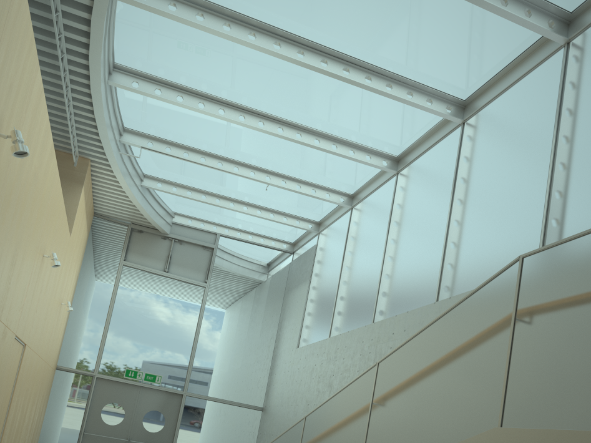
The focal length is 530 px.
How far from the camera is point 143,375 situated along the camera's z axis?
11554mm

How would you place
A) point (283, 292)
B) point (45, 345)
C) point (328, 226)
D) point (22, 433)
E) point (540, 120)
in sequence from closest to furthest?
point (540, 120) < point (22, 433) < point (45, 345) < point (328, 226) < point (283, 292)

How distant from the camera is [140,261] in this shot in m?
12.5

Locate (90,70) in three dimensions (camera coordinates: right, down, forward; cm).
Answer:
(-249, -175, 724)

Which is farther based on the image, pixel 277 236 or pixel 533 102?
pixel 277 236

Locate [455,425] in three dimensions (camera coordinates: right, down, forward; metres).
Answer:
(0.99, 1.22, 3.08)

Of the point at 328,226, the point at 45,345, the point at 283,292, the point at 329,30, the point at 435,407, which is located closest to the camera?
the point at 435,407

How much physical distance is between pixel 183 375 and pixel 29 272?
20.9ft

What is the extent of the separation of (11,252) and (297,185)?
6.29 metres

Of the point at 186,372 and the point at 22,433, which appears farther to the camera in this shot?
the point at 186,372

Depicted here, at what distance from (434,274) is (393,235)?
5.50 feet

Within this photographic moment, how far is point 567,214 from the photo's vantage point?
518 centimetres

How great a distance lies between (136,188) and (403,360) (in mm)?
8257

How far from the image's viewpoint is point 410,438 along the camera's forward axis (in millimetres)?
3456

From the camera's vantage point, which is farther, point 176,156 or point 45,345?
point 176,156

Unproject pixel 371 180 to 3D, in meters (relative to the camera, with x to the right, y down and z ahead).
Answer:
(1.35, -0.70, 10.09)

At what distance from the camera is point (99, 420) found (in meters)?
11.0

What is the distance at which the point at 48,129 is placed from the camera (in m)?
5.88

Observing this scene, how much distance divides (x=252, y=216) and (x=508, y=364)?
32.8 feet

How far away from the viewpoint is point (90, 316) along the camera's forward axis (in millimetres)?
11631

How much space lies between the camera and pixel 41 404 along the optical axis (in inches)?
380

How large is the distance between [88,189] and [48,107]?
2335mm

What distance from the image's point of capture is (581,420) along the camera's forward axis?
2.28 metres
